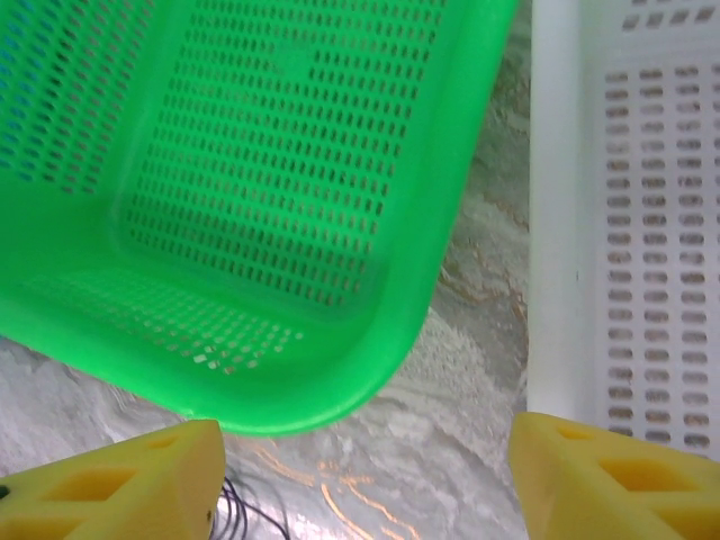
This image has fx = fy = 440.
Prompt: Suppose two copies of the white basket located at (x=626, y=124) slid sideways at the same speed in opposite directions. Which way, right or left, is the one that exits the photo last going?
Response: left

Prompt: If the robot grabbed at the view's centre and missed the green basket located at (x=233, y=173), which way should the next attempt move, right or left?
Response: left

